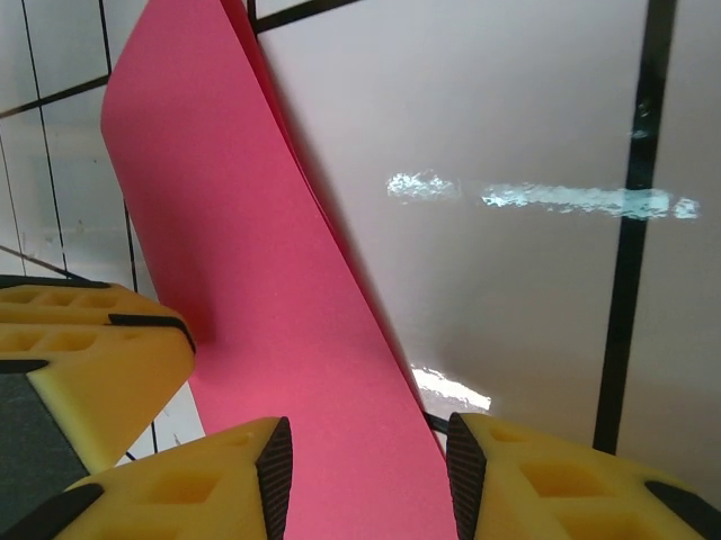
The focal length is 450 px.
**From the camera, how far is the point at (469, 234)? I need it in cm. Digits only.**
9.4

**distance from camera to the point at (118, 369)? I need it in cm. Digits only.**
11.6

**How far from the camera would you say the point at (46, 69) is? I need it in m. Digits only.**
0.235

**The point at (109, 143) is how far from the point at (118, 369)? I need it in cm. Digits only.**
12.1

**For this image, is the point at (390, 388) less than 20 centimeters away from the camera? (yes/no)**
Yes.

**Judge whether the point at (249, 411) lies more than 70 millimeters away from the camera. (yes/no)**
Yes.

